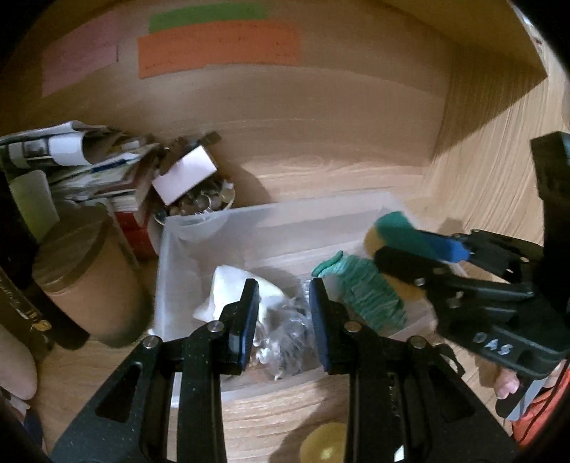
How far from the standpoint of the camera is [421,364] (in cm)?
5.2

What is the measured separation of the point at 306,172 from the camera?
33.3 centimetres

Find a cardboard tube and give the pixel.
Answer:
[86, 274]

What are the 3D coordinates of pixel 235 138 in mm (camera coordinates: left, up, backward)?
(64, 124, -269)

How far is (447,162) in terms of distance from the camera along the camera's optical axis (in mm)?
331

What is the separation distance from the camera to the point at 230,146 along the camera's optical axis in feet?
0.90

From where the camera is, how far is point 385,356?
0.205 feet

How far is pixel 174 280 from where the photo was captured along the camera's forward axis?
0.15 metres

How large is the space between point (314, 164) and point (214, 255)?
0.20 metres

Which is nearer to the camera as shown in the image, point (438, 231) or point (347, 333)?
point (347, 333)

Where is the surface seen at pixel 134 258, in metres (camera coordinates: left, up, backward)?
(0.175, -0.031, -0.213)

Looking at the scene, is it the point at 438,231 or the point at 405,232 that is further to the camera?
the point at 438,231

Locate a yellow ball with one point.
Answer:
(324,445)

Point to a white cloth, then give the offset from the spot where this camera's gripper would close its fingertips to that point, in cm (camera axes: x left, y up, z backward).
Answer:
(228,285), offset (4.2, -0.7, -3.2)

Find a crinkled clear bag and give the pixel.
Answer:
[289, 338]

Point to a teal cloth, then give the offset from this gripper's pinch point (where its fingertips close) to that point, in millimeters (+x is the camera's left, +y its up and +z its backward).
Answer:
[367, 296], offset (-75, -23, -51)

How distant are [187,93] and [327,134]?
0.20m

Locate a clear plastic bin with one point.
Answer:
[200, 228]

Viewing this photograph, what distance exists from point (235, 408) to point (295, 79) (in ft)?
1.18

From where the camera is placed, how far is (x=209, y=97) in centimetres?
22.2

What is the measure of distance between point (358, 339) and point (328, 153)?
0.30 meters

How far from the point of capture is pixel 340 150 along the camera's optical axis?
32.2 centimetres

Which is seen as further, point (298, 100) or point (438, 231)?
point (438, 231)
